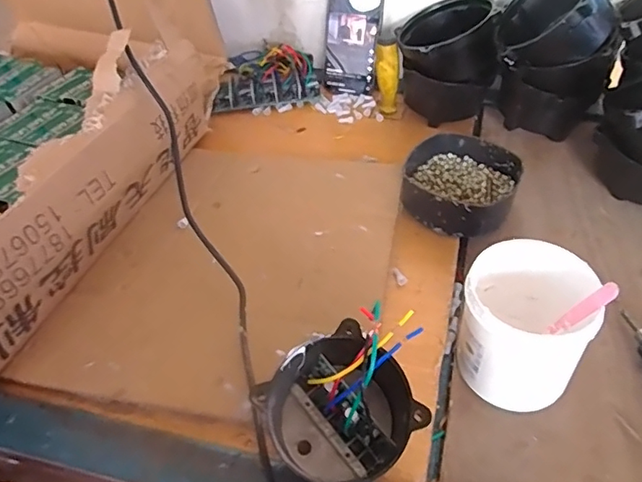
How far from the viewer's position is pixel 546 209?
22.88 inches

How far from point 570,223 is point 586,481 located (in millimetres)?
287

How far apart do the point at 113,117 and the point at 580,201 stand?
0.514m

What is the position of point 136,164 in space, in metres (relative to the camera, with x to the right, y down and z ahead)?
(-0.184, -0.077, 0.529)

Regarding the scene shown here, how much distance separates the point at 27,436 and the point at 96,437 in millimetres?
53

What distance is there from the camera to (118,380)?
0.440 m

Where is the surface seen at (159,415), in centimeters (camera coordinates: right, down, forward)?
(-12.8, 13.8, 42.2)

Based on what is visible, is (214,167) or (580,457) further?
(214,167)

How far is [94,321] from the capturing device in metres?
0.488

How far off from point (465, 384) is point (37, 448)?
1.108ft

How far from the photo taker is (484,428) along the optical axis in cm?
40.6

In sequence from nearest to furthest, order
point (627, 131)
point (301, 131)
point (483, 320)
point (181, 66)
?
point (483, 320), point (627, 131), point (181, 66), point (301, 131)

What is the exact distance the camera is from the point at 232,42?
82.3 centimetres

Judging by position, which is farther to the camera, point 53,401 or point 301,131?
point 301,131

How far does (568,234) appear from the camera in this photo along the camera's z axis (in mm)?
549

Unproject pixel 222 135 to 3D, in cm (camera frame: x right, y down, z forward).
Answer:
(-13.1, -14.1, 69.5)

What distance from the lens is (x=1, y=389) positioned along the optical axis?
440mm

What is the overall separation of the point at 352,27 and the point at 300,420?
1.841 ft

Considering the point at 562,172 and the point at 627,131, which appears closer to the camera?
the point at 627,131

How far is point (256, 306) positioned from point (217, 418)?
0.352 ft

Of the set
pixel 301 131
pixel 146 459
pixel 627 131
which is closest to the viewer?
pixel 146 459

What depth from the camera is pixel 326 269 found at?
511 millimetres

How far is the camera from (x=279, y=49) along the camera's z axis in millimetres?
782
